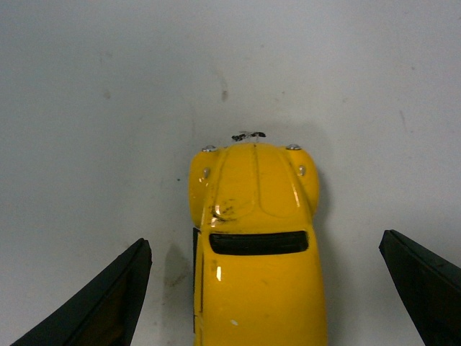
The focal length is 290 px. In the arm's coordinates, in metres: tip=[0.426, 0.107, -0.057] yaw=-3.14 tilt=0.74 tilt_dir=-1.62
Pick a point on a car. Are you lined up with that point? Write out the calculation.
Car: pixel (255, 245)
Going straight down, the gripper lands at: (253, 240)
Error right in the picture ≈ -0.001 m
Error up in the picture ≈ -0.001 m
Picture right, in the arm's axes = (cos(yaw), sin(yaw)) = (cos(-3.14), sin(-3.14)) = (-1.000, -0.002)
Picture up, in the arm's axes = (-sin(yaw), cos(yaw)) = (0.002, -1.000)
Move = error right * picture right + error up * picture up = -0.001 * (-1.000, -0.002) + (-0.001) * (0.002, -1.000) = (0.001, 0.001) m
Target = tip + move = (0.426, 0.107) + (0.001, 0.001) = (0.427, 0.108) m
Length of the move = sqrt(0.001^2 + 0.001^2) = 0.001 m
Lined up (within 0.02 m)? 0.001 < 0.02, so yes
